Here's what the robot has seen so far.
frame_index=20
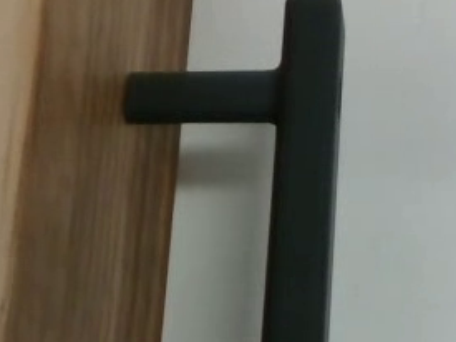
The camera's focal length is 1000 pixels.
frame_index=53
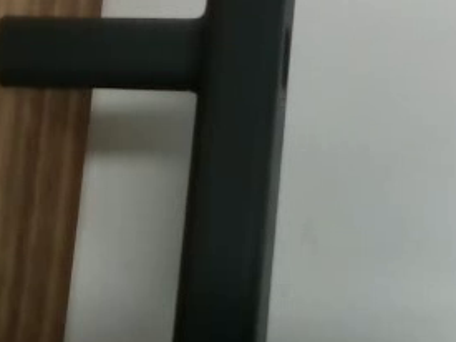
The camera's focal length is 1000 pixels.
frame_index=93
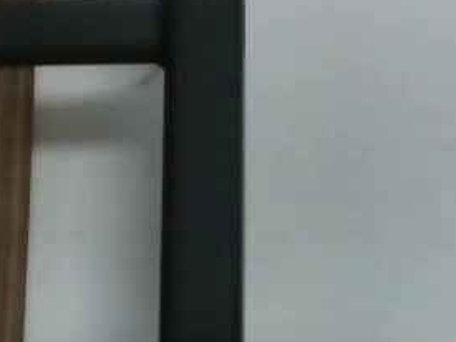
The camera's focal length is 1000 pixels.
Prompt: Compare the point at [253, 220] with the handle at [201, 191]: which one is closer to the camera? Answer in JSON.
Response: {"result": "handle at [201, 191]"}

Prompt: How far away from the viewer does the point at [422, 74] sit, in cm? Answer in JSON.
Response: {"result_cm": 26}

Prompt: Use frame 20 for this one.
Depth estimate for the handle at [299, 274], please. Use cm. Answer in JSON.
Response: {"result_cm": 25}

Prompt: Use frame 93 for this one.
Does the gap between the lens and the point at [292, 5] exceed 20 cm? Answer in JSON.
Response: {"result": true}

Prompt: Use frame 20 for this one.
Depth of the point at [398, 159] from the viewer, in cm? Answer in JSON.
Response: {"result_cm": 31}

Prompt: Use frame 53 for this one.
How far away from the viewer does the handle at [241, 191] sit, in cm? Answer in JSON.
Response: {"result_cm": 19}

